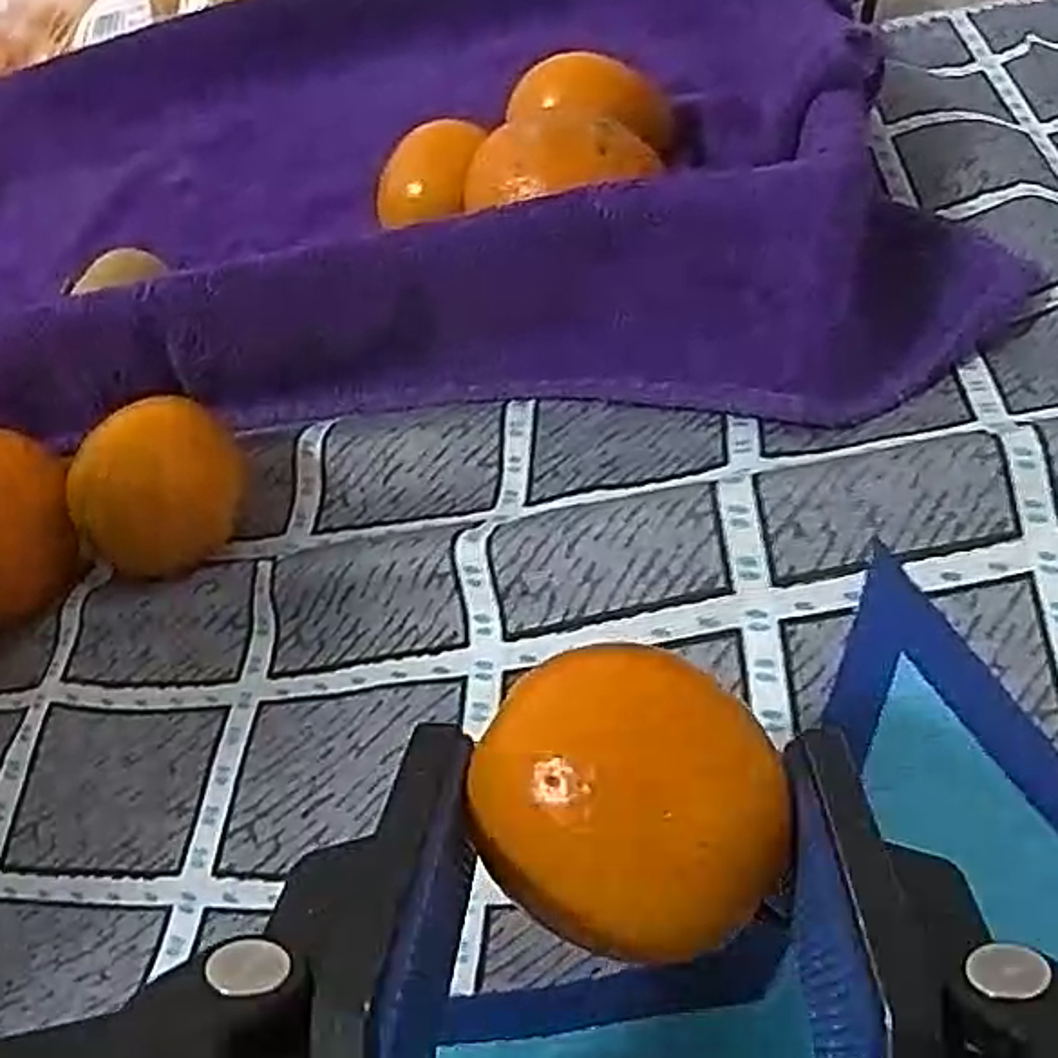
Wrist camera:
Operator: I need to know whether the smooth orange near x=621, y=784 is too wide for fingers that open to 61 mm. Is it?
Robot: no
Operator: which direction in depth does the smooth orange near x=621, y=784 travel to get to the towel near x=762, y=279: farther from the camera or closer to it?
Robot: farther
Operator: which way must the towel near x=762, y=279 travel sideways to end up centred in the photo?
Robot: left
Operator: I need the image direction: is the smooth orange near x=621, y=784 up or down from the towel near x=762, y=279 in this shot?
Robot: down
